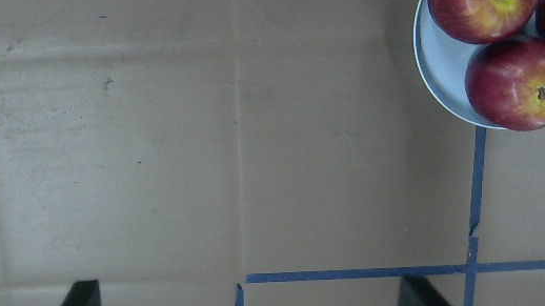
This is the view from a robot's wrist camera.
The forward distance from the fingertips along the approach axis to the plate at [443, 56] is 29 cm.
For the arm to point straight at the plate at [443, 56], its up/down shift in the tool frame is 8 cm up.
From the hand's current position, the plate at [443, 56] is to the right.
